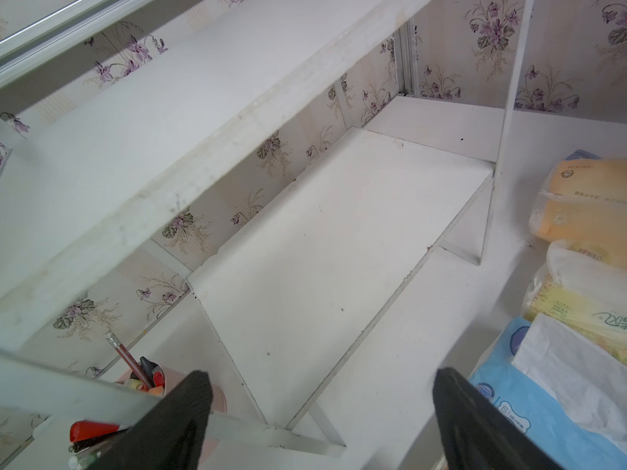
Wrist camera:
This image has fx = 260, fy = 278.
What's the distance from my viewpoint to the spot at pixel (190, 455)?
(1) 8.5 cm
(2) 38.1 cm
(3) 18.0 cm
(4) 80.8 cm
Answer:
1
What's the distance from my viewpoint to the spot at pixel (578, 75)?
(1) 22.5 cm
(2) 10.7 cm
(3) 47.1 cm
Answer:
3
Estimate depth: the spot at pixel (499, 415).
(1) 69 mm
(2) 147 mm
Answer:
1
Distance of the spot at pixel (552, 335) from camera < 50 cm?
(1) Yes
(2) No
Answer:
1
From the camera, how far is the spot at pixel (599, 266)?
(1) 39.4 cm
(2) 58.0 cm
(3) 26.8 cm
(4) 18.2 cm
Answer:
3
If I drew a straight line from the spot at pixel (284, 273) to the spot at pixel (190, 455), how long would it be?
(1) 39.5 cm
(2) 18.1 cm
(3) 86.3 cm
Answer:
2
